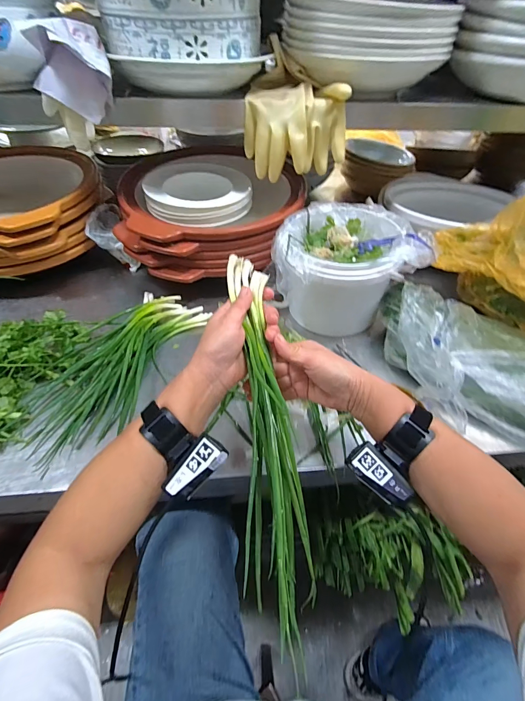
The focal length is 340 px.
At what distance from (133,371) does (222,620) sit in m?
0.369

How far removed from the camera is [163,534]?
0.456 meters

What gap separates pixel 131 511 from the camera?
1.105ft

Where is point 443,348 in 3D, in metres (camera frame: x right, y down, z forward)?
(0.239, -0.003, 0.445)

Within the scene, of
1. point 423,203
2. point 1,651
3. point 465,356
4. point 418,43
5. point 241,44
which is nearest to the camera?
point 1,651

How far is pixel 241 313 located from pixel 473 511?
0.304 metres

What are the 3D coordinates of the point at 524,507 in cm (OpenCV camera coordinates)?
(23.7, 14.2, 30.5)

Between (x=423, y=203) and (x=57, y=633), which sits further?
(x=423, y=203)

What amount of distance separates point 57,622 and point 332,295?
0.490 m

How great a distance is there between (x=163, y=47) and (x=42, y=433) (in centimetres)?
58.3

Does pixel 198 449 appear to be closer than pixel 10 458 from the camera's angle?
Yes

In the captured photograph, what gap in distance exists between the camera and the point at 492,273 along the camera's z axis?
58.4 centimetres

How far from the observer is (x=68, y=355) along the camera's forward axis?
544 mm

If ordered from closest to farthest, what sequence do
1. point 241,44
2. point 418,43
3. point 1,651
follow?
point 1,651
point 241,44
point 418,43

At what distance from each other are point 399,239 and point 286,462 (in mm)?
414

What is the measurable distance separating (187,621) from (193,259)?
0.553 m

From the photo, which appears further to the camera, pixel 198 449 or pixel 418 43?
pixel 418 43

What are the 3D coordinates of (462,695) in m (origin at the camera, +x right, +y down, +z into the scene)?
(0.307, 0.530, 0.518)

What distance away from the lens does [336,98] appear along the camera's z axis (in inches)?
21.92

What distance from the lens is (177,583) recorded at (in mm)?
438

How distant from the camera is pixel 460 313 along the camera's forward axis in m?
0.484

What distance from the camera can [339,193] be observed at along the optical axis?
111.3 cm

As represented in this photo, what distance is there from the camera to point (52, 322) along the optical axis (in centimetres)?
57.8
